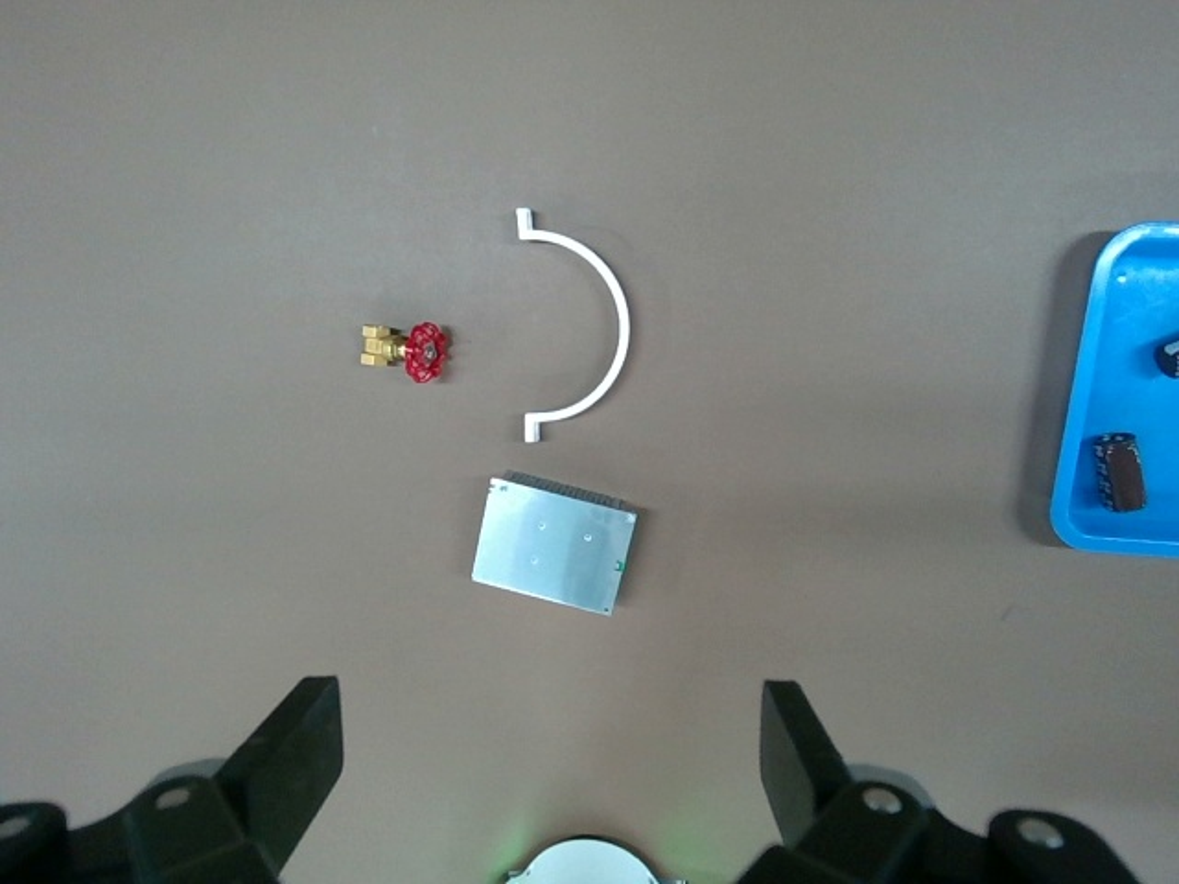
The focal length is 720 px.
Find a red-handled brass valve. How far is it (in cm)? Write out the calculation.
Pixel: (419, 348)
Endpoints: (363, 352), (446, 352)
Size in the image = 446 - 363 = 83 px
Actual size ≈ 7.3 cm
Distance = focal length * actual size / size in the image = 720 * 7.3 / 83 = 63.3 cm
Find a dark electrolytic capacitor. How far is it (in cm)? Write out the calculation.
Pixel: (1119, 461)
Endpoints: (1116, 432), (1124, 511)
Size in the image = sqrt((1124 - 1116)^2 + (511 - 432)^2) = 79 px
Actual size ≈ 6.6 cm
Distance = focal length * actual size / size in the image = 720 * 6.6 / 79 = 60.2 cm
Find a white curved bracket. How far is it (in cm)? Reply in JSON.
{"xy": [529, 234], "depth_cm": 59.2}
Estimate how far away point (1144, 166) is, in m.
0.56
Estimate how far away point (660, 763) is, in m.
0.70
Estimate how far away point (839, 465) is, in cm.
62.6
